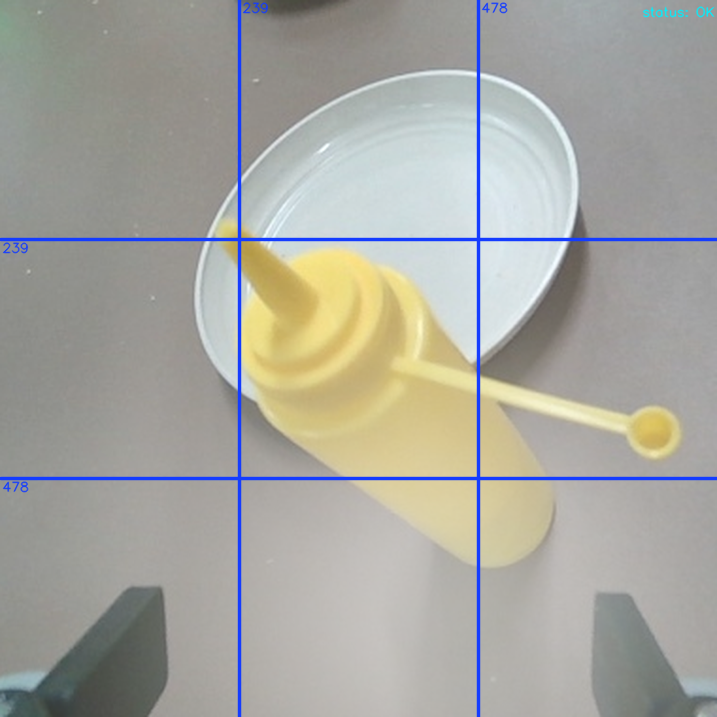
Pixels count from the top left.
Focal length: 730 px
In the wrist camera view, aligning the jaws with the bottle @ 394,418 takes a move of 0 cm to the right and 4 cm up.
